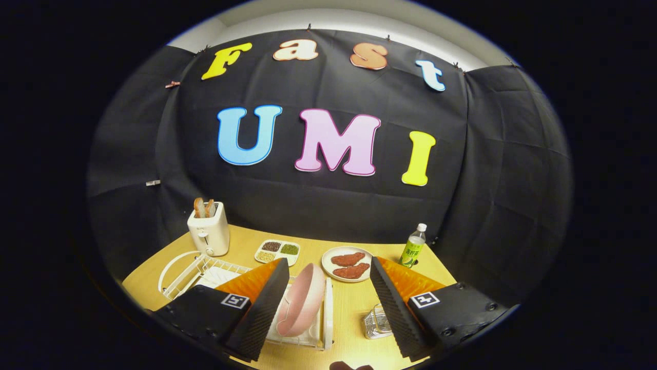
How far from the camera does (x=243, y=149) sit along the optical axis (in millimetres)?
629

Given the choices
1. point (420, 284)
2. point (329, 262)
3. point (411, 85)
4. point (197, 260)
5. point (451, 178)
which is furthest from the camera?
point (451, 178)

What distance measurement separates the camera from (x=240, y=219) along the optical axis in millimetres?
723

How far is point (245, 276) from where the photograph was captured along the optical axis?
98 millimetres

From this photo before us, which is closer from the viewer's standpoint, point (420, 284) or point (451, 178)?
point (420, 284)

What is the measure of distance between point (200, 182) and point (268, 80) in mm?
649

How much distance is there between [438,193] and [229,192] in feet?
3.49

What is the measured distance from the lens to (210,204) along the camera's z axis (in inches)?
19.94

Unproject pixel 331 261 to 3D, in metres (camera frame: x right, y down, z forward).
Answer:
(-0.004, 0.274, 0.536)

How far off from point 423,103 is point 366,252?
2.746 ft

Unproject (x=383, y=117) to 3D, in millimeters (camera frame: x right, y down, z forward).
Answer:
(226, -374, 651)

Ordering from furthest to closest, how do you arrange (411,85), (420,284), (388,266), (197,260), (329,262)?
1. (411,85)
2. (329,262)
3. (197,260)
4. (388,266)
5. (420,284)

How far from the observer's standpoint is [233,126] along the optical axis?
592 millimetres

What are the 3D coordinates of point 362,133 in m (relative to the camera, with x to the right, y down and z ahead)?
(0.127, -0.283, 0.662)

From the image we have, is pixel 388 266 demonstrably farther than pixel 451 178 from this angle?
No

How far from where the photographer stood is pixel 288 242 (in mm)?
612

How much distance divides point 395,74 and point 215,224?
41.54 inches

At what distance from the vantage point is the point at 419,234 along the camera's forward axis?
1.565 feet

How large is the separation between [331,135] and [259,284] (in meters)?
0.66

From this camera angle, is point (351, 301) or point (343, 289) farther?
point (343, 289)

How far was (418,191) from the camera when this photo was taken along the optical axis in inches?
30.32

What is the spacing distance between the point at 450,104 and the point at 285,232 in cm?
120.2

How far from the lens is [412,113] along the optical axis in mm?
656
